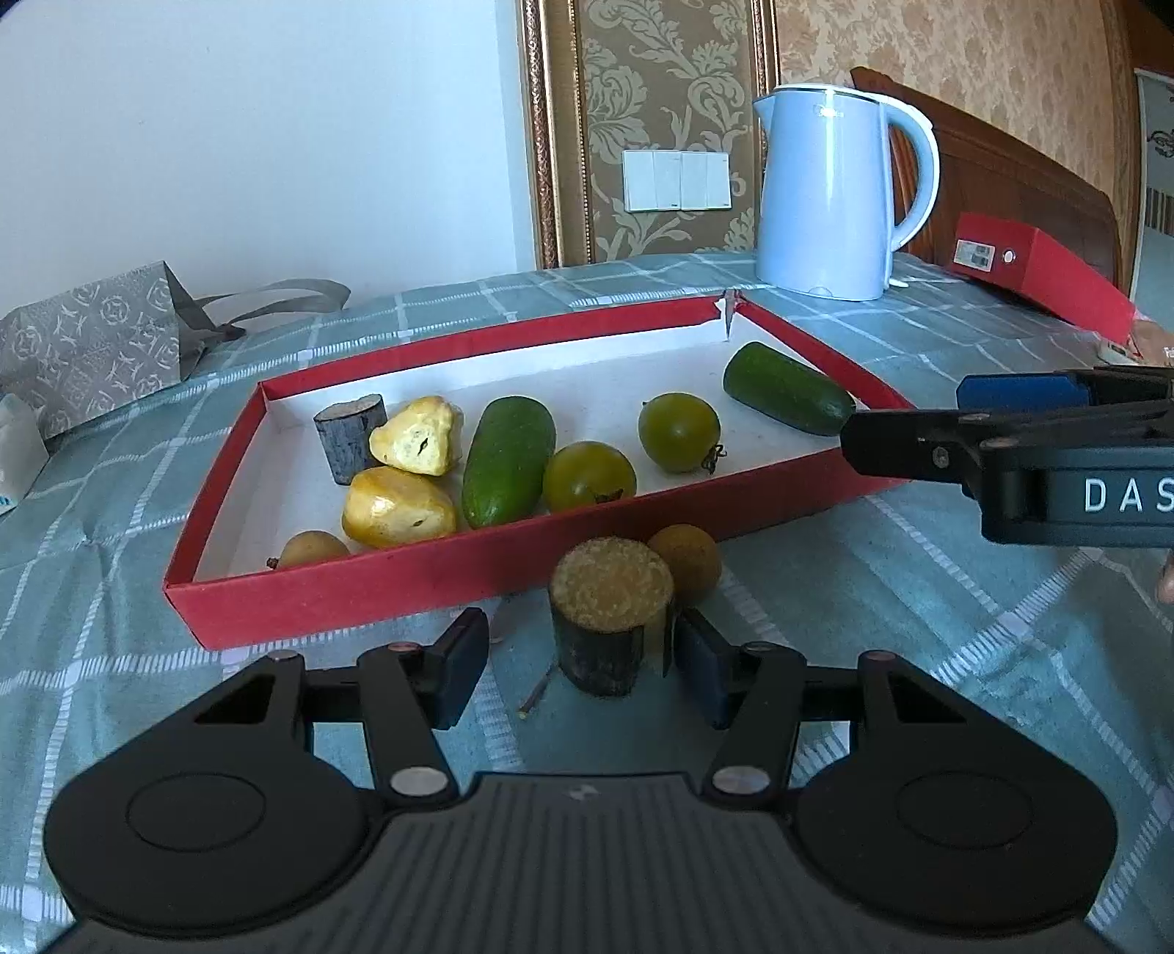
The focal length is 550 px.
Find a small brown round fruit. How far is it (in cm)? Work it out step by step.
Pixel: (685, 558)
Endpoints: (671, 525), (708, 594)
Size in pixels = √((708 - 671)² + (594 - 525)²) = 78 px
Real size ≈ 2.4 cm
Distance from the camera = focal length × real size / size in pixels = 550 × 2.4 / 78 = 16.9 cm
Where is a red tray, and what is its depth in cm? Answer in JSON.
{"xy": [442, 580], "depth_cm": 17.0}
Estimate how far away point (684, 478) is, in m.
0.236
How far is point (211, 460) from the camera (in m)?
0.285
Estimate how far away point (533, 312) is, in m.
0.457
